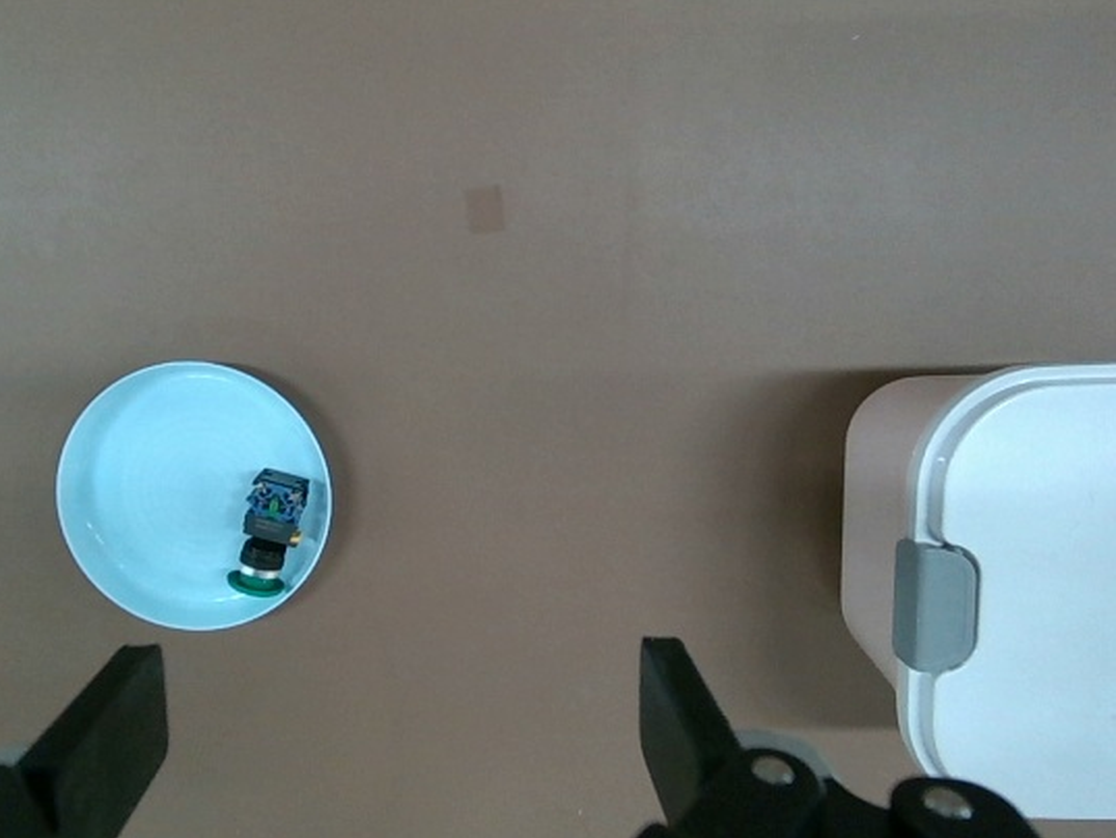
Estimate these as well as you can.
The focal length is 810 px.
Suppose the length of the grey latch minus the length of the light blue plate at <164, 455> came out below zero. Must something have gone wrong? -> no
Is the light blue plate at <164, 455> less likely than the grey latch to fit entirely within the robot hand? -> yes
Moving the grey latch away from the photo's centre by pulling: which side is the puller on, left or right? -> right
To get the grey latch more centred, should the arm rotate the camera a bit left? -> no
